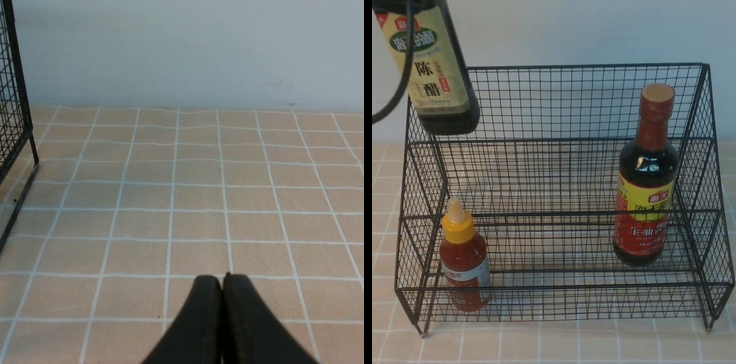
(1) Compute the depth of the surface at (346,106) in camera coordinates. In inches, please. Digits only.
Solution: 23.7
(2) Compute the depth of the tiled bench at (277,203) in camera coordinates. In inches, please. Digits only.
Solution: 16.7
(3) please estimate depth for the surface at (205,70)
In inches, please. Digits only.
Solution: 22.8
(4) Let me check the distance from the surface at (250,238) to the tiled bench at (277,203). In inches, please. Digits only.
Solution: 2.4
